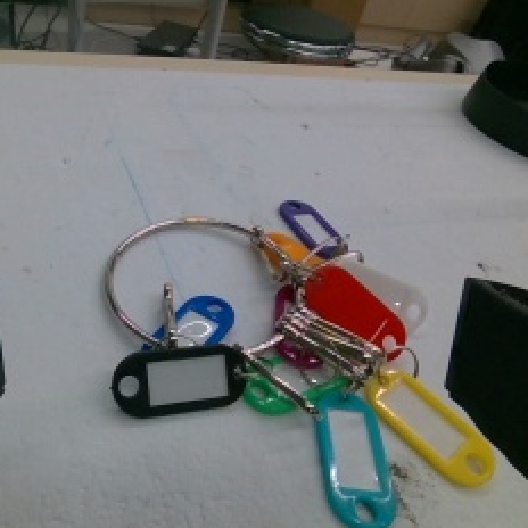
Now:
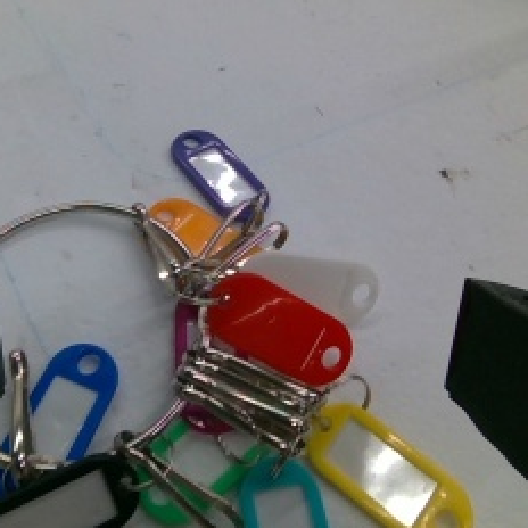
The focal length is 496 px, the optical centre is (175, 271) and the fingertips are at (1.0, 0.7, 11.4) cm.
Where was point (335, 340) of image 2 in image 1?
[394, 329]
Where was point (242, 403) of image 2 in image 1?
[327, 340]
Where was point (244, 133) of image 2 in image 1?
[331, 211]
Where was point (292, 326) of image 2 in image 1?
[365, 310]
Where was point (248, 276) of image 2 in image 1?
[336, 268]
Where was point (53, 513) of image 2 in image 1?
[187, 376]
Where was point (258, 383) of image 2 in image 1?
[339, 335]
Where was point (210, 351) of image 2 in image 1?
[304, 311]
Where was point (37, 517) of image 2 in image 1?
[176, 374]
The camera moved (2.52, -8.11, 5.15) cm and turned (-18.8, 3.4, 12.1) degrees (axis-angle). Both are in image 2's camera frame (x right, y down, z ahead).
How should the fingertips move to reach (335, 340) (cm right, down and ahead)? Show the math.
In image 1: (394, 329)
Lens distortion: small
Corrected for the turn = (394, 329) rotated by (18.8, -3.4, -12.1) degrees = (356, 121)
Shift in y = 121 − 340 = -219 px
Pixels from centre = 121 − 271 = -150 px
Depth = (focal length × move down − pixels from centre × move ahead) / shift = (496 × (-8.11) − (-150) × 5.15) / (-219) = (-4022.56 − (-772.5)) / (-219) = -3250.06 / (-219) = 14.8 cm
Right of the camera = (x − centre x) × depth / focal length = (335 − 175) × 14.8 / 496 = 4.8 cm
Down from the camera = (y − centre y) × depth / focal length = (340 − 271) × 14.8 / 496 = 2.1 cm
Offset = (right, down, depth) − fingertips = (4.8, 2.1, 14.8) − (1.0, 0.7, 11.4) = (3.8, 1.4, 3.4) cm
Between the fingers? no
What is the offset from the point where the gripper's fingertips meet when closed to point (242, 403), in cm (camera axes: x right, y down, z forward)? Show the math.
In image 1: (327, 340)
Lens distortion: small
Corrected for the turn = (327, 340) rotated by (18.8, -3.4, -12.1) degrees = (292, 146)
Shift in y = 146 − 403 = -257 px
Pixels from centre = 146 − 271 = -125 px
Depth = (focal length × move down − pixels from centre × move ahead) / shift = (496 × (-8.11) − (-125) × 5.15) / (-257) = (-4022.56 − (-643.75)) / (-257) = -3378.81 / (-257) = 13.1 cm
Right of the camera = (x − centre x) × depth / focal length = (242 − 175) × 13.1 / 496 = 1.8 cm
Down from the camera = (y − centre y) × depth / focal length = (403 − 271) × 13.1 / 496 = 3.5 cm
Offset = (right, down, depth) − fingertips = (1.8, 3.5, 13.1) − (1.0, 0.7, 11.4) = (0.8, 2.8, 1.7) cm
Between the fingers? no
